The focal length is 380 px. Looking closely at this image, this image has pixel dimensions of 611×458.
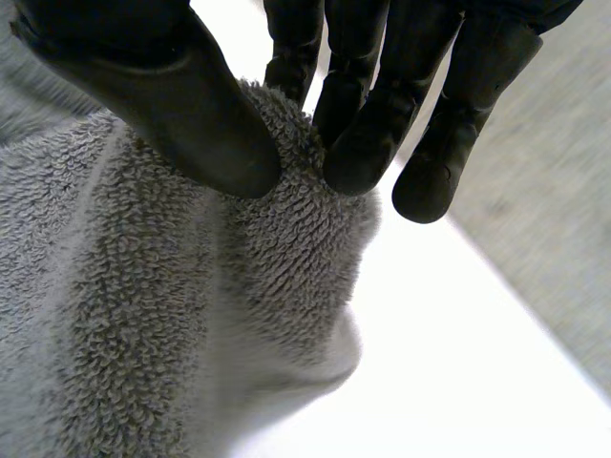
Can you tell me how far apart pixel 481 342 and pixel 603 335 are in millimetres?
203

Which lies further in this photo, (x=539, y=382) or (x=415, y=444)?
(x=539, y=382)

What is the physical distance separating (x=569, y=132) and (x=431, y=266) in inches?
10.87

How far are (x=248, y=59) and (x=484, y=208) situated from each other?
45.0 cm

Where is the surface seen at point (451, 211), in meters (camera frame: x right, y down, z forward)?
(0.255, -0.025, 0.642)

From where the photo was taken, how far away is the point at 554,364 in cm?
52.3

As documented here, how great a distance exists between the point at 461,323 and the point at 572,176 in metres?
0.27

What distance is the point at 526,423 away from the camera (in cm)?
43.2

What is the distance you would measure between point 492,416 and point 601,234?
0.30 m

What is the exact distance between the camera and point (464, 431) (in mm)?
385

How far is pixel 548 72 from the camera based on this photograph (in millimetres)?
537

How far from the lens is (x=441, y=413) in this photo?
1.266 ft

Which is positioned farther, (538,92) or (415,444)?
(538,92)

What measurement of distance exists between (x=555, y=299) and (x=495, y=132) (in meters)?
0.27

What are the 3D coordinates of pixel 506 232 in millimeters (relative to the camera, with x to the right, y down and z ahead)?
(324, 10, 593)

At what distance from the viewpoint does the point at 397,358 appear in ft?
1.32

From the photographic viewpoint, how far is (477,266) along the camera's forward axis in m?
0.58

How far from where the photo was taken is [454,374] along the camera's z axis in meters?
0.43

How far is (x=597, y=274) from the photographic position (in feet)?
1.72

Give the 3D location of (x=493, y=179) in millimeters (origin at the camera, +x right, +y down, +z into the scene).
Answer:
(305, -73, 597)

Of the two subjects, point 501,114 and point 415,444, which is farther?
point 501,114
